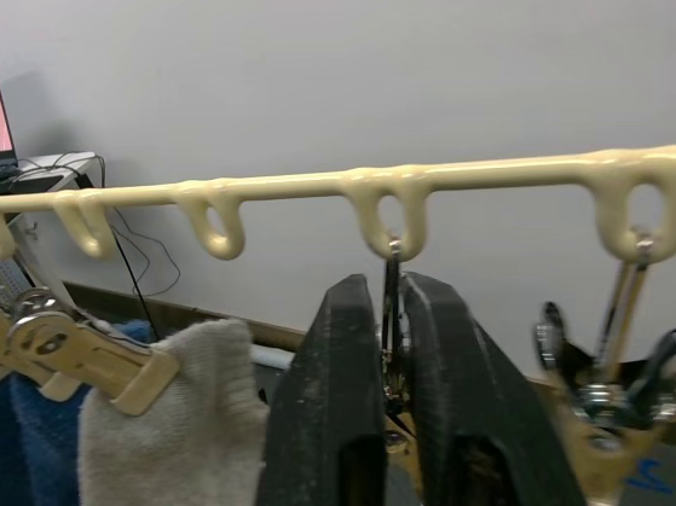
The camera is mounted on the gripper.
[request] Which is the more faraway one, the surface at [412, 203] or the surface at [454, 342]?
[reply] surface at [412, 203]
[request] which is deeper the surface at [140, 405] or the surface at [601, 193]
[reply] surface at [140, 405]
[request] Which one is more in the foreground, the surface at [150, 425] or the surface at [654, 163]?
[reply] surface at [654, 163]
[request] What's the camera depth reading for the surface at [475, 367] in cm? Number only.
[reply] 6.9
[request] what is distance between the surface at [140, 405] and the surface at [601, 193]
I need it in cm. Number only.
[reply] 12.0
